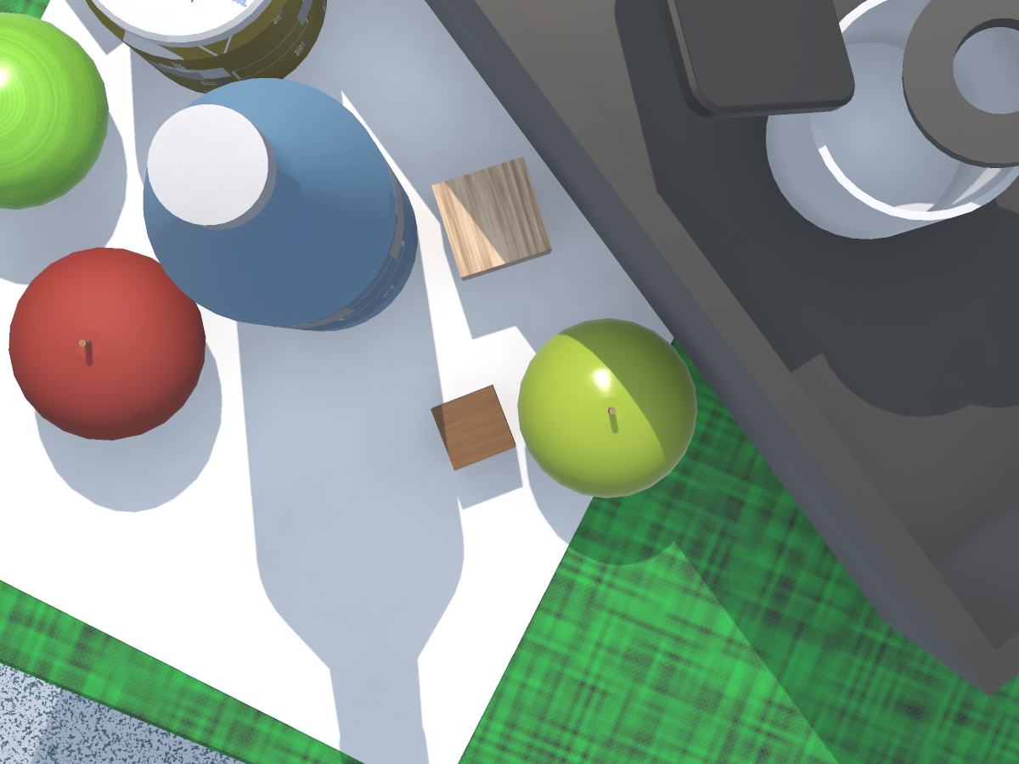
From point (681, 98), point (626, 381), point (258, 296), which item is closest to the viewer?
point (258, 296)

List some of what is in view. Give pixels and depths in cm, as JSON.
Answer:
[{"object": "block", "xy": [473, 427], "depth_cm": 75.3}]

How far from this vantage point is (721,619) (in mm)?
781

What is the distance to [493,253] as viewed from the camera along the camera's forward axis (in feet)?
2.43

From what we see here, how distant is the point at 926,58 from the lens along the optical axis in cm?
64.7

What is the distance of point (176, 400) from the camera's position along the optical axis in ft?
2.41

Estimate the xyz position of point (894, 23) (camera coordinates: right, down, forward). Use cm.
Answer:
(14.5, -13.5, 72.4)

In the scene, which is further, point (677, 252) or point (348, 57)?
point (348, 57)

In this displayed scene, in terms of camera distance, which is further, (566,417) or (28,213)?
(28,213)

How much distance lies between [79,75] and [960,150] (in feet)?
1.07

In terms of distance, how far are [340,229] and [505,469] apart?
0.763ft

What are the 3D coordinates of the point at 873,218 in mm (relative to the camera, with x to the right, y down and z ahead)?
(131, -59, 689)

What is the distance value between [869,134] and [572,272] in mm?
131

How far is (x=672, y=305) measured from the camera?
0.69m

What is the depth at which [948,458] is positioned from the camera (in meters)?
0.78

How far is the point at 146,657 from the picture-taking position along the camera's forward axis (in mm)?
781

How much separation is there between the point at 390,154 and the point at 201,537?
17.3 cm

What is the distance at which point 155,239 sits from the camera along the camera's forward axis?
585mm
